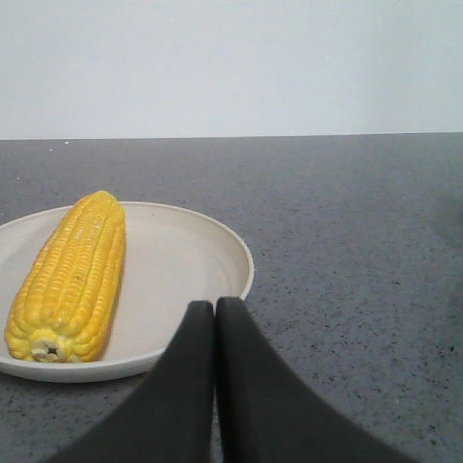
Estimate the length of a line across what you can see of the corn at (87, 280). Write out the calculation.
True size ≈ 5.0 cm
Edges: (31, 268), (118, 287)
Size in the image = √((118 − 31)² + (287 − 268)²) = 89 px
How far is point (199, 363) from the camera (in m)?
0.085
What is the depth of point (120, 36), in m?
0.634
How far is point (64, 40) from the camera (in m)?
0.627
